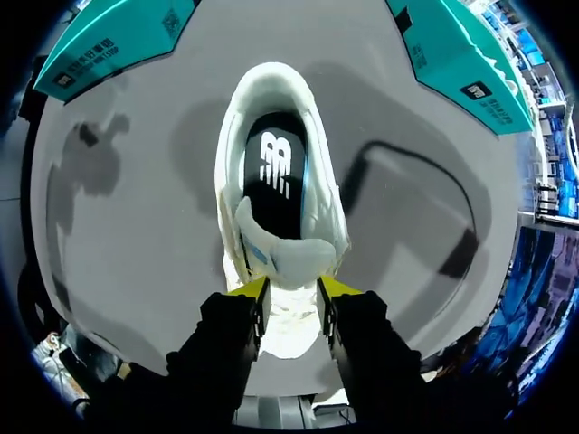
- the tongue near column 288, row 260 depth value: 107 mm
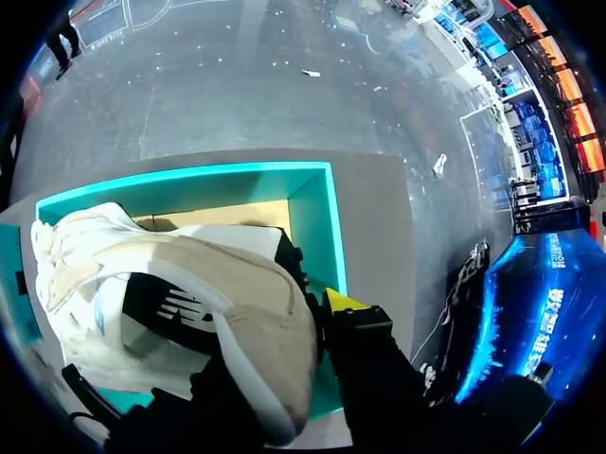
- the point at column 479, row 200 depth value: 2132 mm
